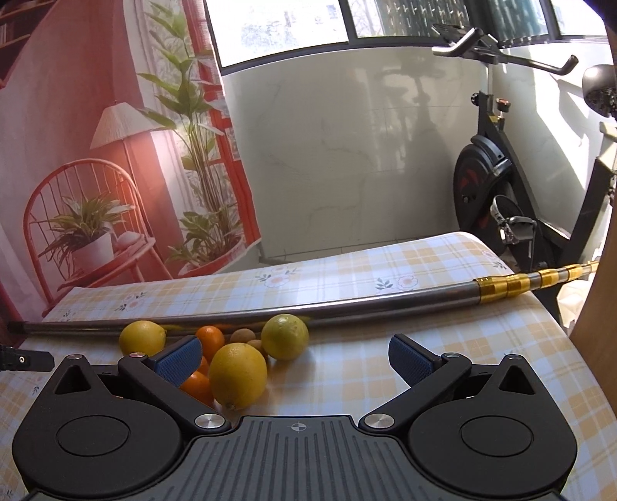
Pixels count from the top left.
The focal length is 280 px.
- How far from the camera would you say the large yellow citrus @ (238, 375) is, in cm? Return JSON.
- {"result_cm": 22.9}
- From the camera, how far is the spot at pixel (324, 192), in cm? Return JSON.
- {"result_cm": 133.7}
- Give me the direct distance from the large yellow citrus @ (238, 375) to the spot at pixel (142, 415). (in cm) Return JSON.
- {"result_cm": 18.5}
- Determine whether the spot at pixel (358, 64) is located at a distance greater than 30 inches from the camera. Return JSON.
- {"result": true}
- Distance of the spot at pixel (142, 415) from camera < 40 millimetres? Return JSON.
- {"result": false}
